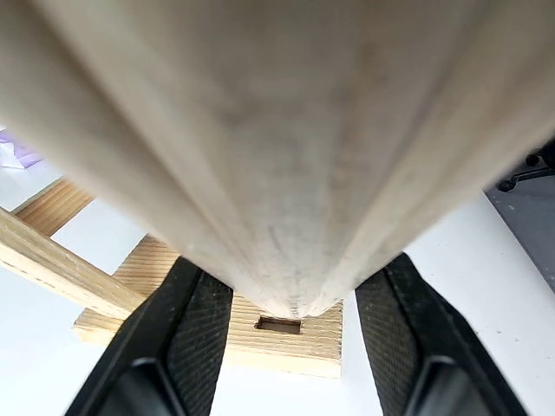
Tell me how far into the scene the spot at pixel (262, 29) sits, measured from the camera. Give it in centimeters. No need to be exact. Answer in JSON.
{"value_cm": 3}

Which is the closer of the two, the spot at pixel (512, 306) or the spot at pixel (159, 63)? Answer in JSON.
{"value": "spot at pixel (159, 63)"}

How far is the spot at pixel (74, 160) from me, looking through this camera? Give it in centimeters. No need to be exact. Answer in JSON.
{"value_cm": 5}

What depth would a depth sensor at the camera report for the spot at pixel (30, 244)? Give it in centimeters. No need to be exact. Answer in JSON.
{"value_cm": 11}

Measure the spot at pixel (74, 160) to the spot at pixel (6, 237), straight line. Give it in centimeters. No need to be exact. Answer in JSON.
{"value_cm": 9}

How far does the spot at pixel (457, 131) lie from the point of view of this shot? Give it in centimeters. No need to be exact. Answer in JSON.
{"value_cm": 4}

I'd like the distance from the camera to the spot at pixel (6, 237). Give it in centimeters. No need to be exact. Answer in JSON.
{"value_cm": 10}

